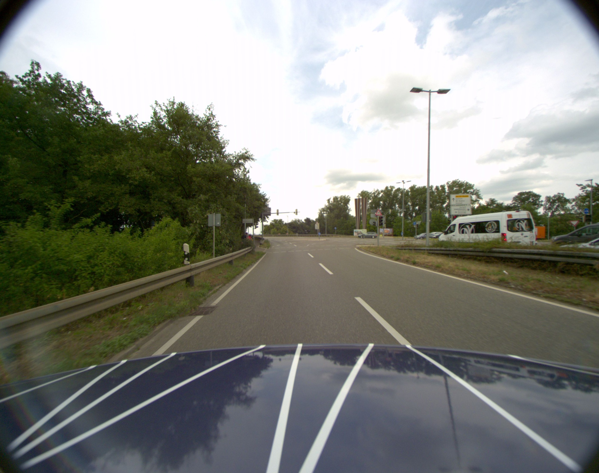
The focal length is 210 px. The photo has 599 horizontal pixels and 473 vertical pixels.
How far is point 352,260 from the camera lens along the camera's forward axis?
1268 centimetres

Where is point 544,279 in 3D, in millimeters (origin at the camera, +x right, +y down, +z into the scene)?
(7406, 1225, 6387)

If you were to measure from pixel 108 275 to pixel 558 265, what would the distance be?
12226 mm

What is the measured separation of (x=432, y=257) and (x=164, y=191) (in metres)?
15.7

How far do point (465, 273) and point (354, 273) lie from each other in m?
3.72

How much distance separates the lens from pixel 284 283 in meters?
7.34

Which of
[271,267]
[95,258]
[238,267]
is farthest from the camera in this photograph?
[271,267]

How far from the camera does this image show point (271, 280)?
25.8 feet

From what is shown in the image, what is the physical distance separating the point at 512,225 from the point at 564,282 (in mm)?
8297

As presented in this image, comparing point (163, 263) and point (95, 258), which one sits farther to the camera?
point (163, 263)

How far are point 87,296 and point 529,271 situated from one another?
12.7 metres

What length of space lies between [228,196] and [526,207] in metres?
95.7

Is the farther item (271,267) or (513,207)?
(513,207)

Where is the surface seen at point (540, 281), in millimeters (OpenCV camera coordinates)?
(6960, 1229, 6106)

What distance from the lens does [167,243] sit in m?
7.12

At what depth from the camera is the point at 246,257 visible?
13.8 meters

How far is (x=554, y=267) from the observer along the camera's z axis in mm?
6363

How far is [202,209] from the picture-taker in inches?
548

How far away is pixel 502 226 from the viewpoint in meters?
12.2

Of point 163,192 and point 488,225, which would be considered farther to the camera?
point 488,225

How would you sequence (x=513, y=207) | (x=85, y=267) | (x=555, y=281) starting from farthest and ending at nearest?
(x=513, y=207)
(x=555, y=281)
(x=85, y=267)

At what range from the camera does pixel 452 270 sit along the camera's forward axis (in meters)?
8.10

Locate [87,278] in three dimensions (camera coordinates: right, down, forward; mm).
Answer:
(-4962, 918, 4887)
